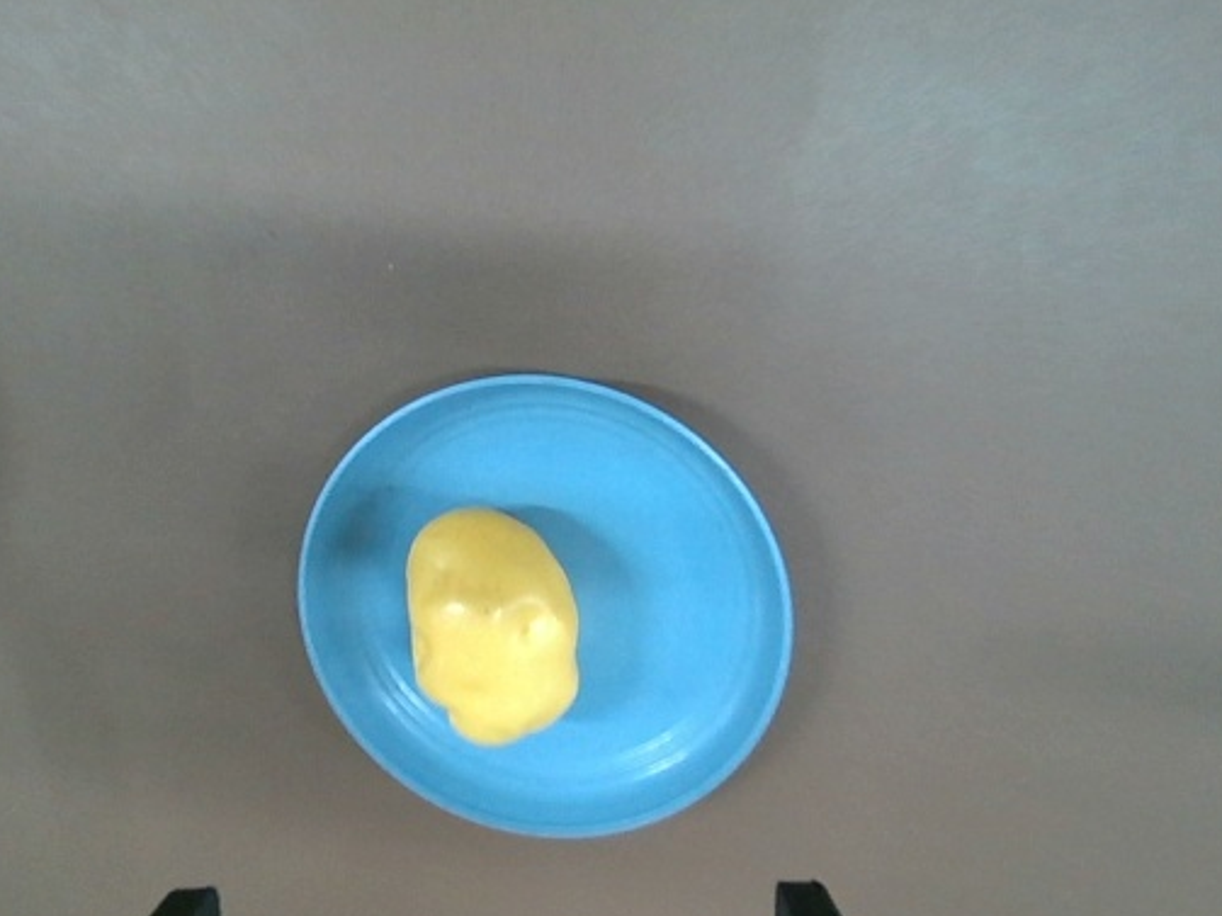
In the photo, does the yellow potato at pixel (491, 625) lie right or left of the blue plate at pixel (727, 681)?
left
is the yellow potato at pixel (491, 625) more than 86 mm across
nope
